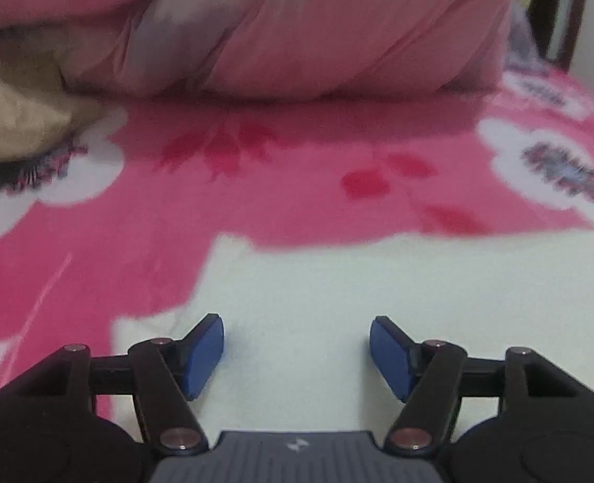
Looking at this photo, what's the depth of pixel (371, 400)? In centimetres, please. Answer: 14.4cm
Give the 3D distance separating pixel (558, 185) and pixel (206, 62). In centimetres, please. Answer: 40.4cm
Find the distance between pixel (73, 402) and the camera. In centimetres, please. Answer: 6.5cm
Along the viewing direction, how far away is pixel (179, 215)? In centimetres, please. Answer: 27.7cm
Estimate the camera's range to pixel (394, 154). In centimetres, please. Answer: 38.0cm
What's the distance from my viewpoint to pixel (583, 124)? In centimetres, please. Answer: 56.9cm
Compute the depth of pixel (558, 185) in camera coordinates. In centimetres, please. Answer: 37.2cm
Based on this photo, what's the distance between pixel (73, 402) and pixel (179, 215)? In centimetres, please. Answer: 22.1cm
